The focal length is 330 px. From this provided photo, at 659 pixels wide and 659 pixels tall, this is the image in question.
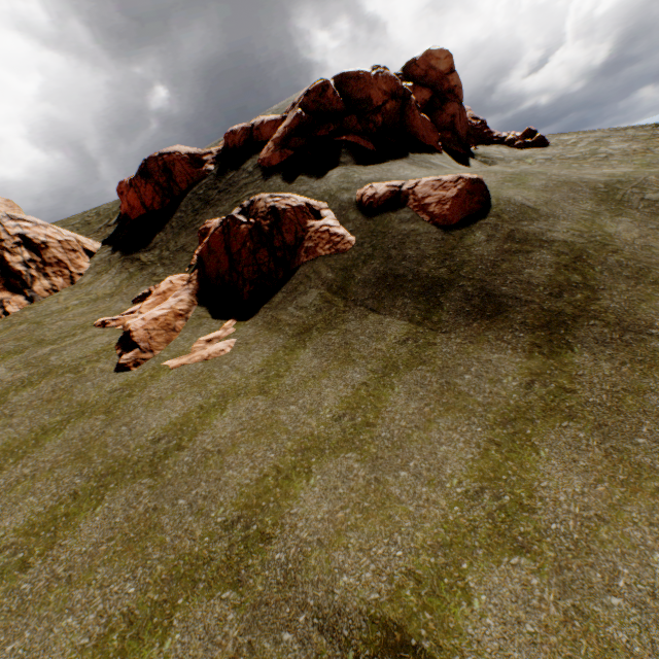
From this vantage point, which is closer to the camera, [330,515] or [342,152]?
[330,515]

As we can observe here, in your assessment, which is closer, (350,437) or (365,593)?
(365,593)

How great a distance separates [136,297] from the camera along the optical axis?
1588 cm

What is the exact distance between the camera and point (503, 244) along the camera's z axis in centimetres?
1045

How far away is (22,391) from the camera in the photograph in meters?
10.3

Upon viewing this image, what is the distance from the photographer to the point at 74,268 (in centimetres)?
1967

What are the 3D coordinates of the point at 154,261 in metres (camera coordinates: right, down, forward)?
(-9.75, -3.83, 18.41)

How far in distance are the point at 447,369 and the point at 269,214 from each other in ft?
31.5

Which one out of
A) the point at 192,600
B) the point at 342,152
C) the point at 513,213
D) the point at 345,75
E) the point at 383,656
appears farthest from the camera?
the point at 345,75

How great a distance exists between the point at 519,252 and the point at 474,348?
389cm

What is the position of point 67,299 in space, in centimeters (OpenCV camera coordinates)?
(-1374, -159, 1728)

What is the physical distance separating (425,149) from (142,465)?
2155 centimetres

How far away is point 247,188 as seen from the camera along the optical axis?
18.6 meters

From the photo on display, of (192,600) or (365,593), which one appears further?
(192,600)

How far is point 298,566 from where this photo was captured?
5098 mm

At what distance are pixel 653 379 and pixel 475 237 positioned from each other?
6085 mm

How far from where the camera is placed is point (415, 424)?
7.13 m

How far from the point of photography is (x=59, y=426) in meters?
8.77

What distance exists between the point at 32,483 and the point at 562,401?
458 inches

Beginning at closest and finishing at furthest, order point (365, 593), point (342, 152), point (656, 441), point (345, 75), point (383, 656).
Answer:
point (383, 656), point (365, 593), point (656, 441), point (342, 152), point (345, 75)

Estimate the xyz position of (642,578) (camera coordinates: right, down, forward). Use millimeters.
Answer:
(4186, 3331, 4414)

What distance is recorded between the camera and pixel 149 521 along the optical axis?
620 centimetres

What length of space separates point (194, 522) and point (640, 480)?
778cm
